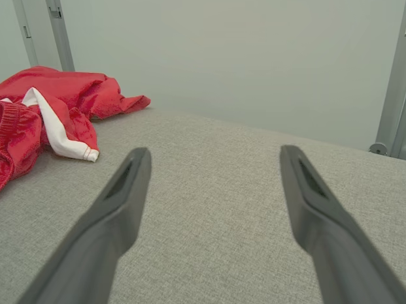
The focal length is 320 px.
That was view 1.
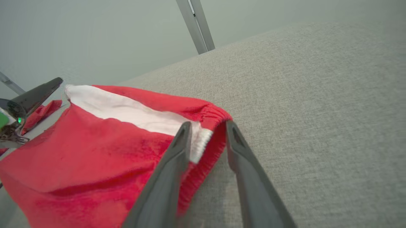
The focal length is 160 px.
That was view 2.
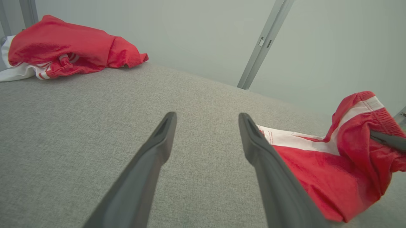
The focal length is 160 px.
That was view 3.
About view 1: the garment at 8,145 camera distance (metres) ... 0.387
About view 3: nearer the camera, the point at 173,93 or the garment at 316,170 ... garment at 316,170
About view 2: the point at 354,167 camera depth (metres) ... 0.095
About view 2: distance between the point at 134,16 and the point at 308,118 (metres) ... 0.648
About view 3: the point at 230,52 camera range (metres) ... 0.720
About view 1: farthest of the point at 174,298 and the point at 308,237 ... point at 174,298
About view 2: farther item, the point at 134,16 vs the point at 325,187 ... point at 134,16
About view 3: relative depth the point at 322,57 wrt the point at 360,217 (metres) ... 0.512
